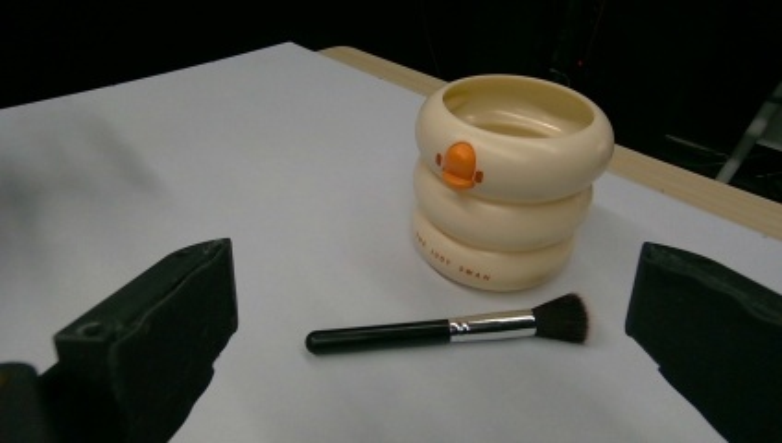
Where in the image can you see the brush?
(x=449, y=329)

Width of the holder please. (Unit: centimeters) Just the number.
9.1

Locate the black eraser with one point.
not in frame

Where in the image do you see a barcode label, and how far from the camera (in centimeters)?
can't see any barcode label

